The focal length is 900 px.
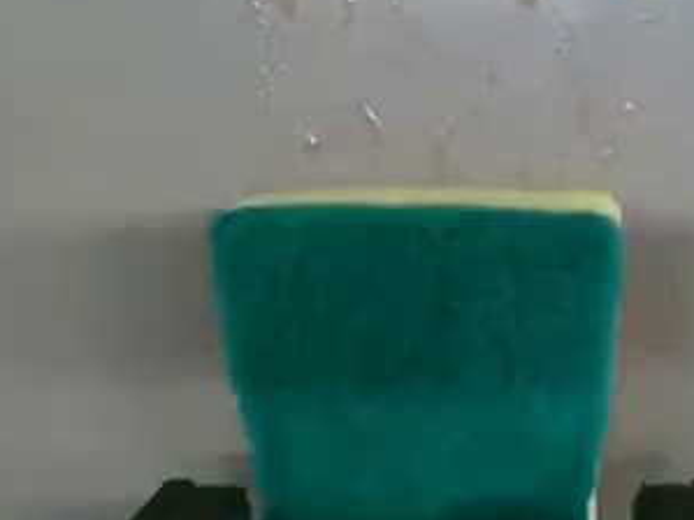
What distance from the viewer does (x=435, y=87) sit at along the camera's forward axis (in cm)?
16.8

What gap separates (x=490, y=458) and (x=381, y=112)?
6.7cm

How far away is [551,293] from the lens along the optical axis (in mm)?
139

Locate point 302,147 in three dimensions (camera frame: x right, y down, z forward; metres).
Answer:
(-0.008, -0.022, 0.175)

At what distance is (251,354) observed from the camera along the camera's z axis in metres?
0.15

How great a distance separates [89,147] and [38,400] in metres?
0.05

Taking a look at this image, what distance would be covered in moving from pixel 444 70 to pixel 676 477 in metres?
0.09

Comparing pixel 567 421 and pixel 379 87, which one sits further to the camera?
pixel 379 87

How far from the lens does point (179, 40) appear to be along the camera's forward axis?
17.6 centimetres

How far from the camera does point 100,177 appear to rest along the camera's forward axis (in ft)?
0.60

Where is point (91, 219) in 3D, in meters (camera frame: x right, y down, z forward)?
(-0.049, -0.008, 0.186)

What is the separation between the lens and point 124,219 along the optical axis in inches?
7.26

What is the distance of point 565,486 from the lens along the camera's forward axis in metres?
0.15

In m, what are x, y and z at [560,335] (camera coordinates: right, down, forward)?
(0.034, 0.012, 0.141)

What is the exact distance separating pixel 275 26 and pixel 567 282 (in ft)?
0.25

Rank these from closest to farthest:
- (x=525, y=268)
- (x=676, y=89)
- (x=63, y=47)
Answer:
1. (x=525, y=268)
2. (x=676, y=89)
3. (x=63, y=47)

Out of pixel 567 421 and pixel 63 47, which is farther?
pixel 63 47

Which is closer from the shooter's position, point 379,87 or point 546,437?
point 546,437

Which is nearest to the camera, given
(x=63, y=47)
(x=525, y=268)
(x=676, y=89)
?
(x=525, y=268)

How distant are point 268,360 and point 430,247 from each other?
33 mm

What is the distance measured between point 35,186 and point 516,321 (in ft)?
0.33

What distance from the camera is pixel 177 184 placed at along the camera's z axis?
18.1 centimetres

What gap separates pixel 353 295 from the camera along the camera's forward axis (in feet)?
0.47
